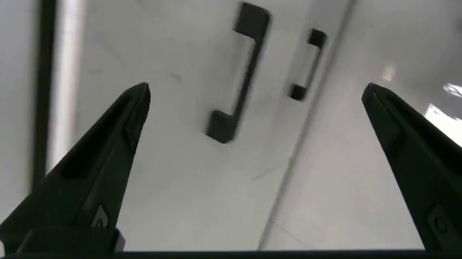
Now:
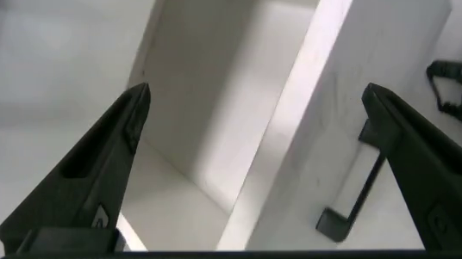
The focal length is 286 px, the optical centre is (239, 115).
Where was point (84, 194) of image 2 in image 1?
on the gripper
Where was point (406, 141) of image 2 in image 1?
on the gripper
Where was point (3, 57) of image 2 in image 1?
out of view
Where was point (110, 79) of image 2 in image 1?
out of view
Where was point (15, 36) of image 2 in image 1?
out of view
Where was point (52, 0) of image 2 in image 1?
out of view
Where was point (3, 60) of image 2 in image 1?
out of view
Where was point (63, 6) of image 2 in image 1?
out of view
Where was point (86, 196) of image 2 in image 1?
on the gripper
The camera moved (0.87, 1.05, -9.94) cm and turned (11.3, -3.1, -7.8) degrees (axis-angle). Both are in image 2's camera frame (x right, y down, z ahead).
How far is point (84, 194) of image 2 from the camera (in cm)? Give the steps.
In image 1: it moves with the camera, so can't triangulate
Estimated depth ≈ 7.4 cm
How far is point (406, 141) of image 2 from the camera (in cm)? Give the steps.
In image 1: it moves with the camera, so can't triangulate
Estimated depth ≈ 9.8 cm
